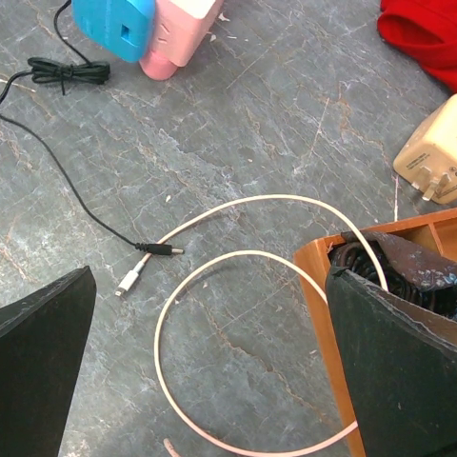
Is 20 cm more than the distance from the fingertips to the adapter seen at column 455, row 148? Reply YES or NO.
NO
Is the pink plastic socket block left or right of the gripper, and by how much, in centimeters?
2.0 to the left
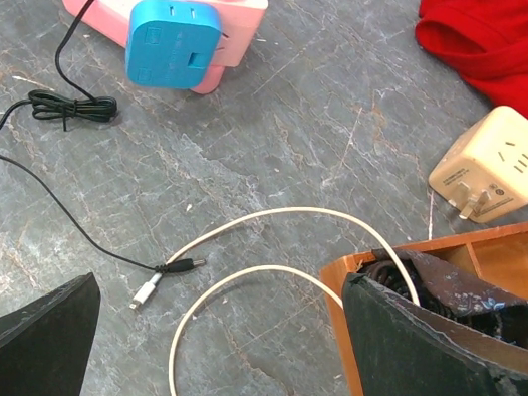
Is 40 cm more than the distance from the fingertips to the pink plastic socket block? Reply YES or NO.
YES
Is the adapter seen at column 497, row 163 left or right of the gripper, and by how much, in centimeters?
18.8 to the right
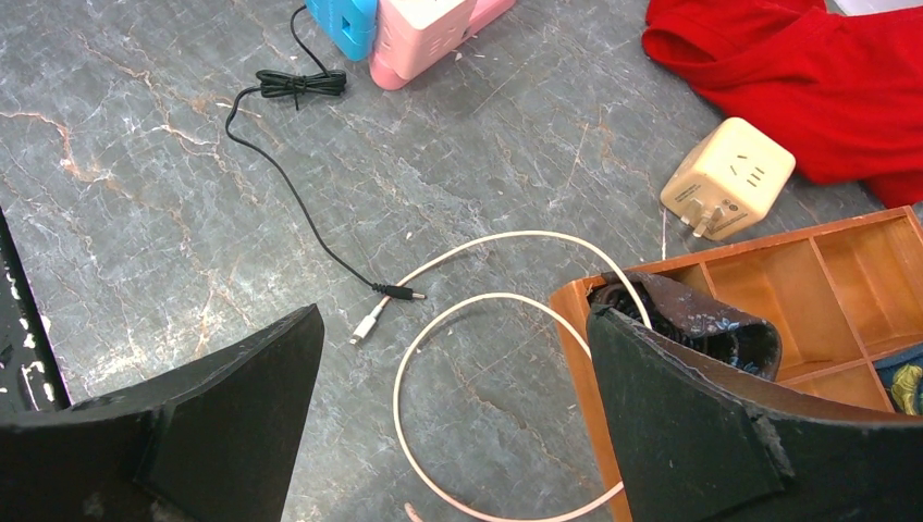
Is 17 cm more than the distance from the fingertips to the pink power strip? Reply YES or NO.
NO
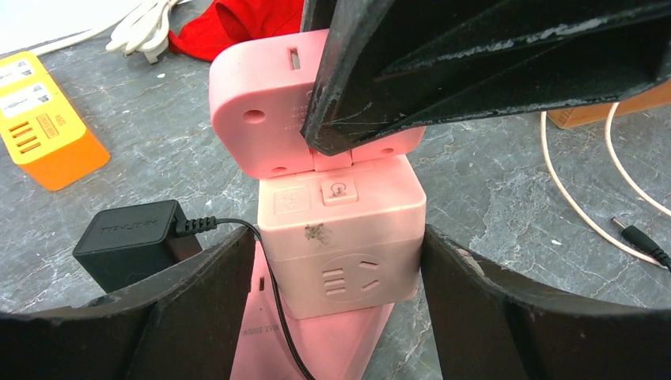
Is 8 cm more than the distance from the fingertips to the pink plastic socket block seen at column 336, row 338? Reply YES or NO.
YES
